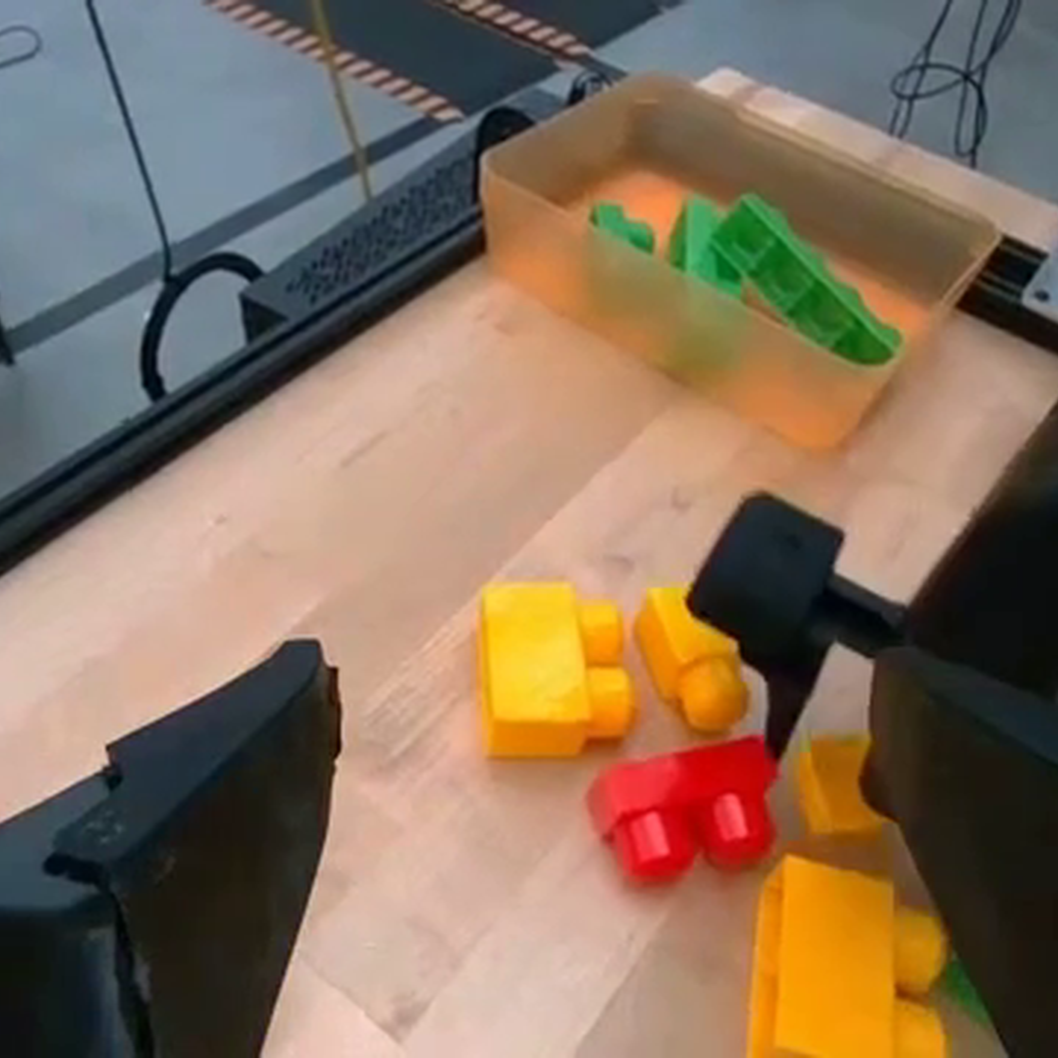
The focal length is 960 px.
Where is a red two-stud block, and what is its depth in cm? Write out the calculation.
Location: (677, 803)
Endpoints: (599, 831), (763, 798)
Span in the image = sqrt((763 - 599)**2 + (831 - 798)**2) = 167 px
Real span ~ 6.2 cm
Depth = focal length * real span / span in the image = 960 * 6.2 / 167 = 35.6 cm
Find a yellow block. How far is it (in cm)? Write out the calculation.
Location: (553, 680)
Endpoints: (556, 583), (556, 753)
Span in the image = 753 - 583 = 170 px
Real span ~ 6.8 cm
Depth = focal length * real span / span in the image = 960 * 6.8 / 170 = 38.4 cm
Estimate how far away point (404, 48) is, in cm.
261.0
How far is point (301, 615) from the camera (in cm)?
41.1
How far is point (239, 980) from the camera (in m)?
0.079
